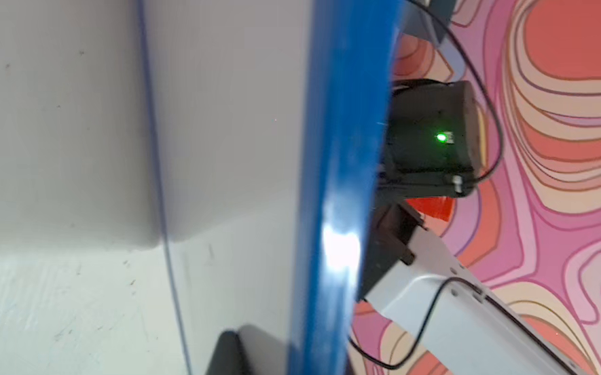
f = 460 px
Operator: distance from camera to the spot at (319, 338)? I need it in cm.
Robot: Approximately 6.5 centimetres.
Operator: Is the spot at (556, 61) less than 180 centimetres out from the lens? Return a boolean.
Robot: True
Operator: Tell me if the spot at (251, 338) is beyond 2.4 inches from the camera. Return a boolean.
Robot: True
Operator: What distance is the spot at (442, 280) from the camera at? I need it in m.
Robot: Approximately 0.377 metres.
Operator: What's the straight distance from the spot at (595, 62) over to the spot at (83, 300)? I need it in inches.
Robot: Approximately 29.1 inches.
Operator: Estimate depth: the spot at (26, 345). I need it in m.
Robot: Approximately 0.240 metres.
